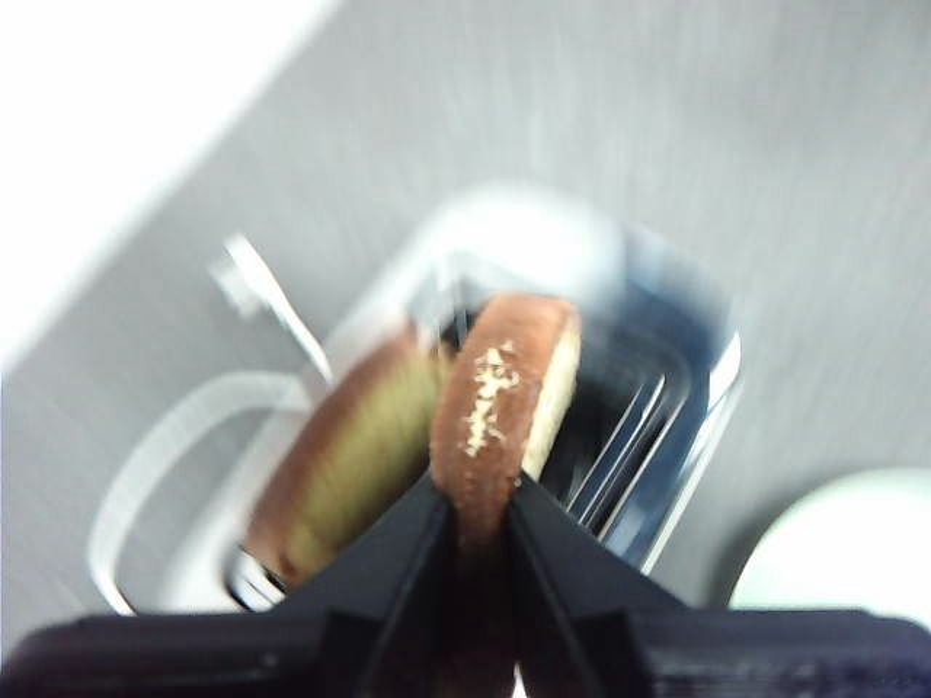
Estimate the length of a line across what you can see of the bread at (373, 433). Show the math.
Physical size ~ 12.0 cm
Edges: (266, 566), (443, 348)
Apparent size = sqrt((443 - 266)**2 + (566 - 348)**2) = 281 px
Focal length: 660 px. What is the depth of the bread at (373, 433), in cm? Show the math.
Depth = focal length * physical size / apparent size = 660 * 12.0 / 281 = 28.2 cm
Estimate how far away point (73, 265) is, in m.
0.586
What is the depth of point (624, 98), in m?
0.596
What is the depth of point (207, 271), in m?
0.599
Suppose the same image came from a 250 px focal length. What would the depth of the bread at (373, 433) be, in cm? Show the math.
Depth = focal length * physical size / apparent size = 250 * 12.0 / 281 = 10.7 cm
